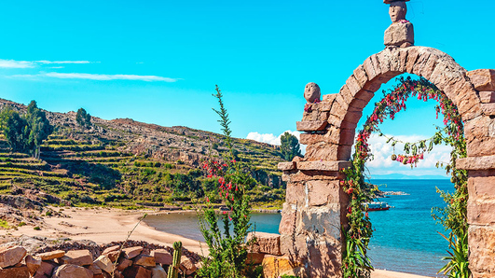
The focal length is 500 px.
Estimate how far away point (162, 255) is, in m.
8.99
